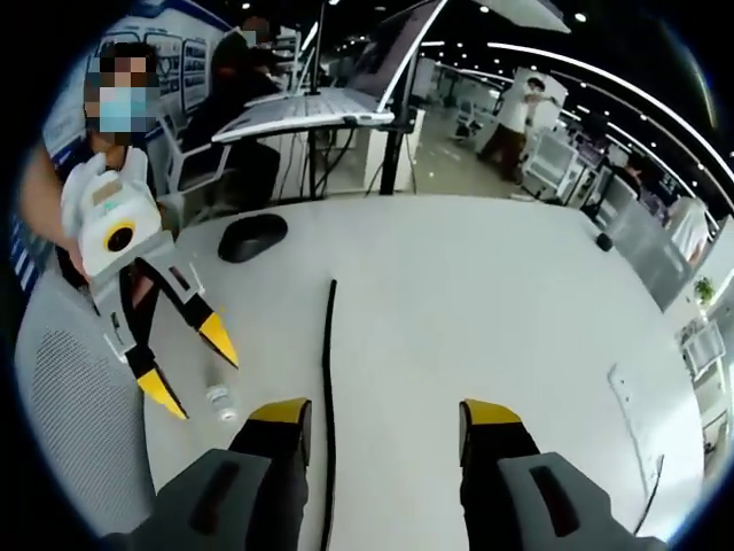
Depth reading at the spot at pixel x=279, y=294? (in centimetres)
25.0 cm

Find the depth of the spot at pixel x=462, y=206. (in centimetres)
43.8 cm

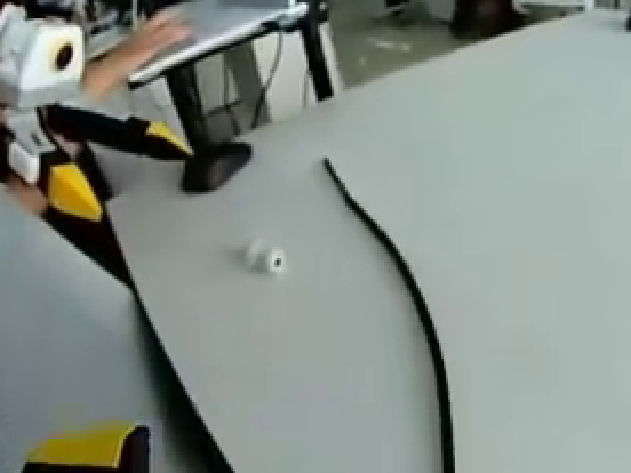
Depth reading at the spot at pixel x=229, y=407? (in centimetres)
29.2 cm

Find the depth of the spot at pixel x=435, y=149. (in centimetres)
50.9 cm

